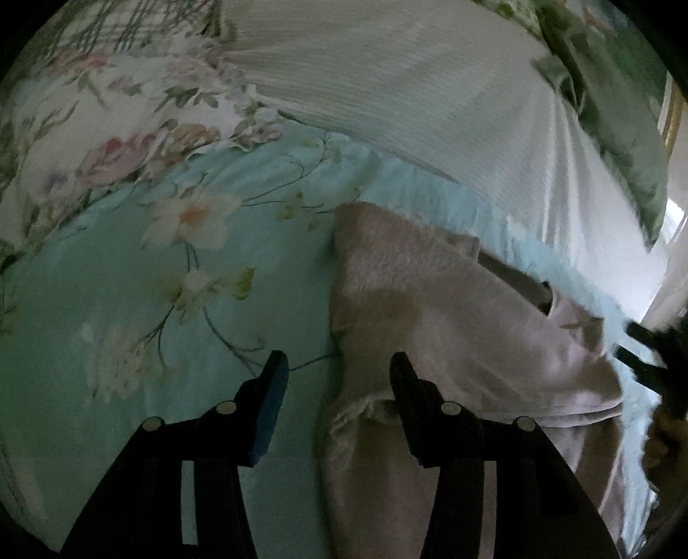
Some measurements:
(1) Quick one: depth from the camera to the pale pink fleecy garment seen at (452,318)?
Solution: Close to 23.8cm.
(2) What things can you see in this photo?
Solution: I can see a folded pinkish garment, a light-blue floral bedsheet, white ribbed fabric, a floral pillow, some green fabric and black gripper jaws.
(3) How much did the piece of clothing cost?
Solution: I can't tell what it cost from a photo.
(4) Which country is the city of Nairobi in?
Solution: Nairobi is in Kenya.
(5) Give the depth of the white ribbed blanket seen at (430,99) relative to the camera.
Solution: I'd say 35.8cm.
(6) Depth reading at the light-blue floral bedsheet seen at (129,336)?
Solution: Looks like 15.3cm.
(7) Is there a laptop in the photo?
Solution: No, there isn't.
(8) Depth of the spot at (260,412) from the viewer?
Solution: The spot at (260,412) sits about 7.6cm away.
